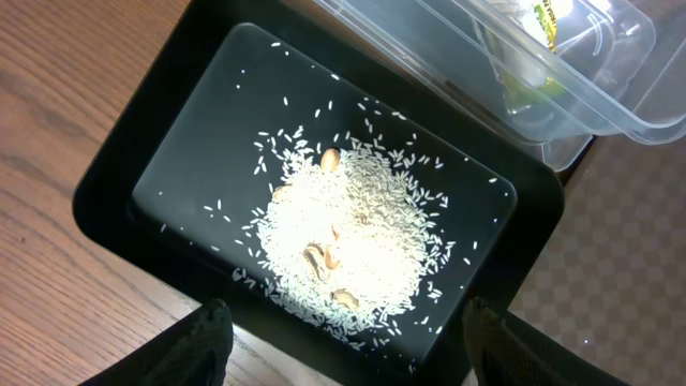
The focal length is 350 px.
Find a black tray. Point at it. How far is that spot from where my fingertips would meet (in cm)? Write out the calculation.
Where the fingertips would meet: pixel (342, 317), depth ≈ 9.5 cm
Black tray: pixel (208, 122), depth ≈ 25.1 cm
Forward = object depth - fingertip depth = 25.1 - 9.5 = 15.6 cm
Right of the fingertips ≈ -9.8 cm
Down from the fingertips ≈ -8.5 cm
Distance = sqrt(forward^2 + right^2 + down^2) = sqrt(15.6^2 + (-9.8)^2 + (-8.5)^2) = 20.3 cm
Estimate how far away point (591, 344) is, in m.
0.264
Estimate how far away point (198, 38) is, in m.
0.231
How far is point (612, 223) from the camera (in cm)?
26.4
